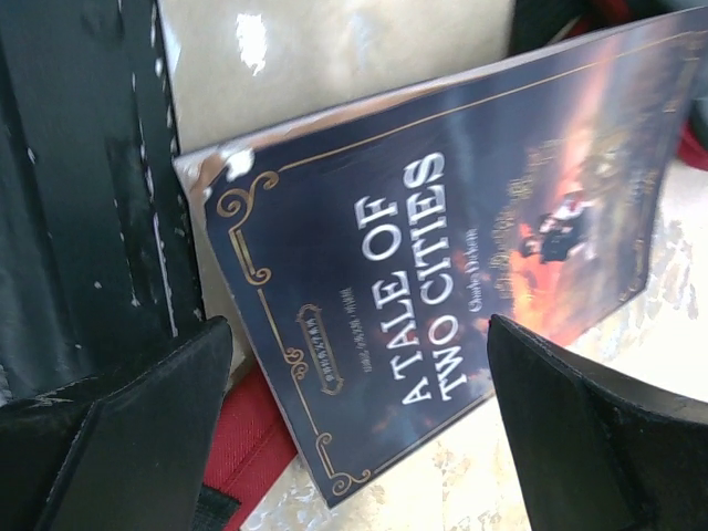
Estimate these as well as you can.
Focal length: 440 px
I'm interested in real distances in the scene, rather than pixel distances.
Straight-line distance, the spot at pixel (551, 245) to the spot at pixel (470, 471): 13.8 cm.
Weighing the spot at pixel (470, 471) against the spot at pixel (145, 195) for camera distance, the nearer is the spot at pixel (145, 195).
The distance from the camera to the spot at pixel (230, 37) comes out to 14.2 cm.
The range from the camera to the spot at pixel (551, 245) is 18.9 cm.
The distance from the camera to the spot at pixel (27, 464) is 5.8 cm.
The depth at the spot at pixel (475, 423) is 23.6 cm.
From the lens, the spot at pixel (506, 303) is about 18.9 cm away.
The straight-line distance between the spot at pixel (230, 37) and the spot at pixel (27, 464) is 13.3 cm.
